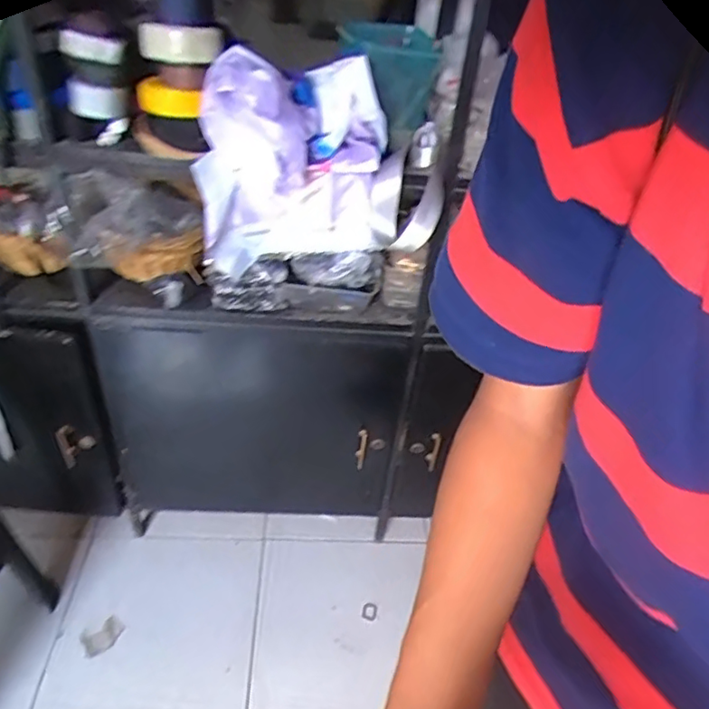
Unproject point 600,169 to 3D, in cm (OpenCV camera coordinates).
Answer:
(9.2, -6.9, 22.2)

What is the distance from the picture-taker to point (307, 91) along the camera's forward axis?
2.731ft

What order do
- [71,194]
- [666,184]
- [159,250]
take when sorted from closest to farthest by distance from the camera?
1. [666,184]
2. [71,194]
3. [159,250]

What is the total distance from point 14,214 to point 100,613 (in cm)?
81.8

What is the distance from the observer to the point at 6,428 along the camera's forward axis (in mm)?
1073

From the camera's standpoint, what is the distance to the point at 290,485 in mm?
1312

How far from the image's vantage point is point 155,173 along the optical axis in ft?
2.822

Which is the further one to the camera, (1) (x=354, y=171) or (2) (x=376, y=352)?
(2) (x=376, y=352)

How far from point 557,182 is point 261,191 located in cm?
67.7

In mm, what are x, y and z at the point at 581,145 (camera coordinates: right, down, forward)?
(84, -77, 218)

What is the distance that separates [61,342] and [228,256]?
305 millimetres

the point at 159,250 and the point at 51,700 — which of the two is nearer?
the point at 159,250

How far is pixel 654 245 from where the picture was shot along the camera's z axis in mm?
214

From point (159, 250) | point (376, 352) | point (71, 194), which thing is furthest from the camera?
point (376, 352)

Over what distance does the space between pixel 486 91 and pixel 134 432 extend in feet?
2.896

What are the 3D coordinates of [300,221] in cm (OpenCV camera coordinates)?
(-8.0, -19.9, 87.9)

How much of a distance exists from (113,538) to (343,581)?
20.69 inches

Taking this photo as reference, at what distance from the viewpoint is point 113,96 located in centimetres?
79.6

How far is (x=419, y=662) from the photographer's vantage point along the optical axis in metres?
0.332

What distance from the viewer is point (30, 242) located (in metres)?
0.868

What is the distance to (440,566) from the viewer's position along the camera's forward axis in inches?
14.10

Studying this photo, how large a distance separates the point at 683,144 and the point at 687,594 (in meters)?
0.290

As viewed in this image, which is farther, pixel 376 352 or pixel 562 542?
pixel 376 352
